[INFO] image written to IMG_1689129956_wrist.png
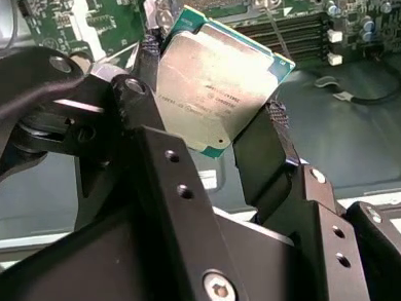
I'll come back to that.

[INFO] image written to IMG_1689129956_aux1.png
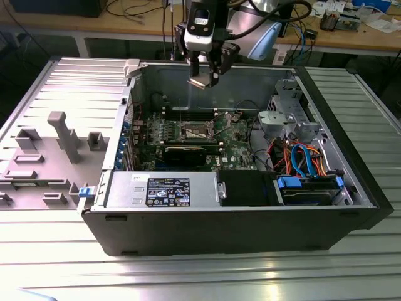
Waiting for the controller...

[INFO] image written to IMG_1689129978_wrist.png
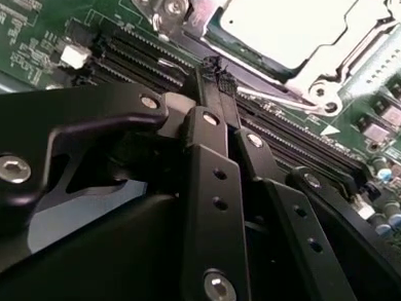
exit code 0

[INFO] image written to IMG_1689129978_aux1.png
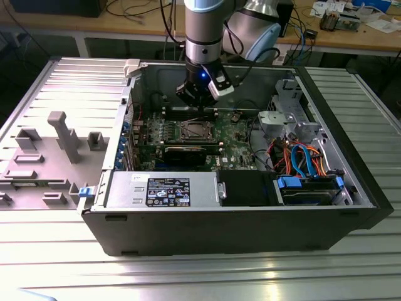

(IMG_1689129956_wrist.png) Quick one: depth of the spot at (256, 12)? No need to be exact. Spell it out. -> Twelve inches
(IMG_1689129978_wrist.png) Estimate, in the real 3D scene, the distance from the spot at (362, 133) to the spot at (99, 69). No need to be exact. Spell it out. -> Five inches
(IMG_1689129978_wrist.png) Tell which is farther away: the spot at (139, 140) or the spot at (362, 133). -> The spot at (362, 133)
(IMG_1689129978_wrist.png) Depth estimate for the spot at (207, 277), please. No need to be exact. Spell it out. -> Three inches
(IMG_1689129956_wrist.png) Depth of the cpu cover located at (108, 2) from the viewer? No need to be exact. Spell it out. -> Twelve inches
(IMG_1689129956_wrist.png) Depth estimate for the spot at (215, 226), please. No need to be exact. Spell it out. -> Three inches
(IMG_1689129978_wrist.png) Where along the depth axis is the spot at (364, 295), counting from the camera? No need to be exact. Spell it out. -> Four inches
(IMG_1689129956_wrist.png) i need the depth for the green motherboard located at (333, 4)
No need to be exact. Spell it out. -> Twelve inches
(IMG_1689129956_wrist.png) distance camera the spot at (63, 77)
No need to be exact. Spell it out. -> Four inches
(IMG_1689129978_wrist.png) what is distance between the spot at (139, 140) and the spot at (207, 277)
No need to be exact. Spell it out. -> Two inches
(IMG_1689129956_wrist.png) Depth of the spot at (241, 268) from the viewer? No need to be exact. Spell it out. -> Three inches
